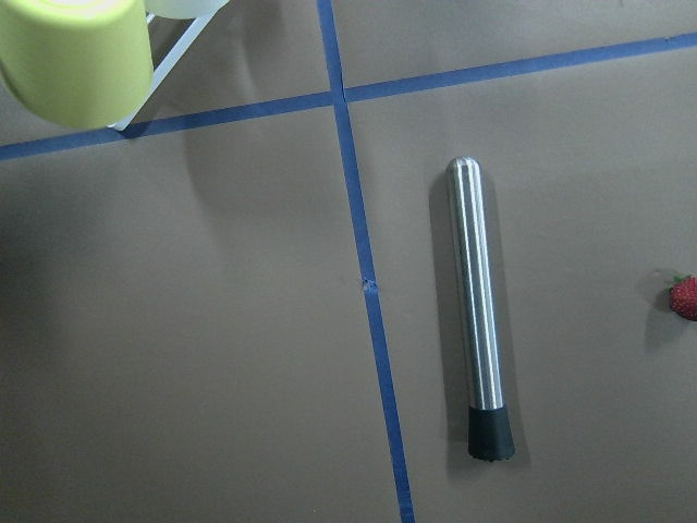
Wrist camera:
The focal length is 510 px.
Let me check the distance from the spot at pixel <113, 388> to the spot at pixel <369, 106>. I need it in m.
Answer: 0.273 meters
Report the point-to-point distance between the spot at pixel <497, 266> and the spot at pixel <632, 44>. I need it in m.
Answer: 0.181 meters
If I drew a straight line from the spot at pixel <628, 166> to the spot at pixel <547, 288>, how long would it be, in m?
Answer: 0.103 meters
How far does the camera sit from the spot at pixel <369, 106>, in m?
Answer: 0.354 meters
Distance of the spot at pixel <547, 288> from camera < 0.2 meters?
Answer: no
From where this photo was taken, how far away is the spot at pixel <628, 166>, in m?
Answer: 0.359 meters
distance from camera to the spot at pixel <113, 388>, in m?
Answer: 0.366 meters
